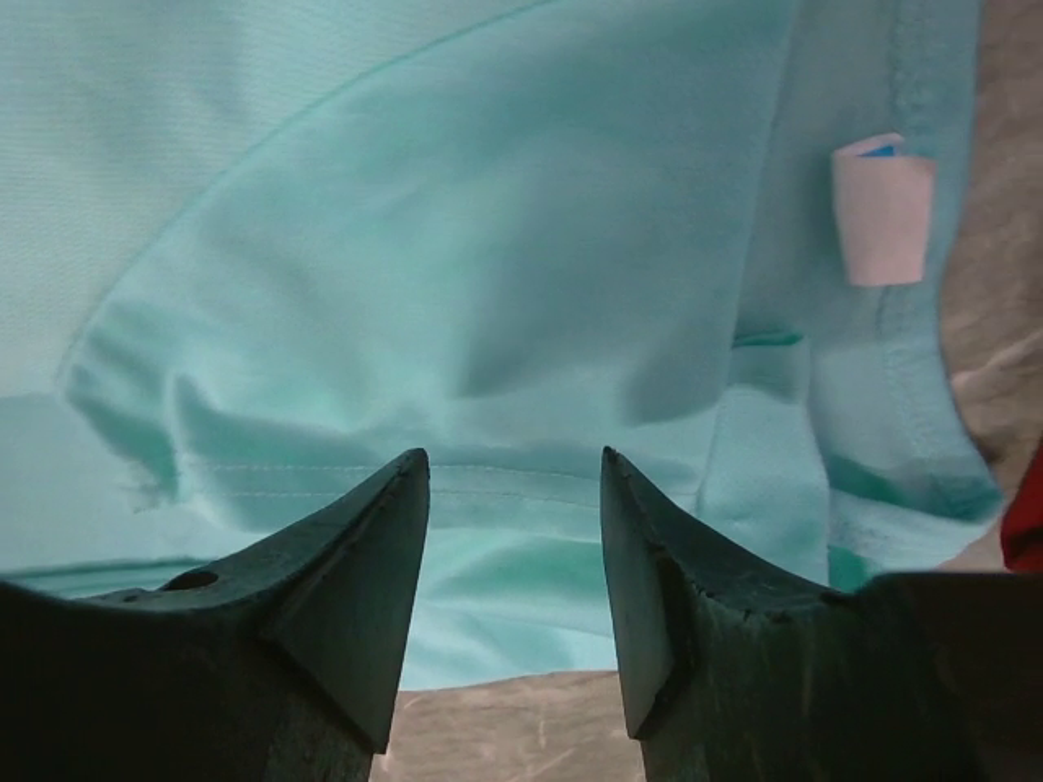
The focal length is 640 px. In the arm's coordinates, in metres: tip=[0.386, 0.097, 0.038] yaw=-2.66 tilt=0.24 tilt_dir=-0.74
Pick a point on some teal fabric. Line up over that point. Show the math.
Teal fabric: at (538, 245)
Where the gripper would land: (523, 400)
Gap right in the image ≈ 0.005 m
Gap up in the image ≈ 0.045 m
Image right, in the arm's axes = (cos(yaw), sin(yaw)) = (cos(-2.66), sin(-2.66)) = (-0.886, -0.463)
Image up, in the arm's axes = (-sin(yaw), cos(yaw)) = (0.463, -0.886)
Move = gap right × image right + gap up × image up = 0.005 × (-0.886, -0.463) + 0.045 × (0.463, -0.886) = (0.016, -0.042) m
Target = tip + move = (0.386, 0.097) + (0.016, -0.042) = (0.402, 0.055) m
Length of the move = √(0.016² + (-0.042)²) = 0.045 m
Lined up to begin with (within 0.02 m)? 0.045 ≥ 0.02, so no
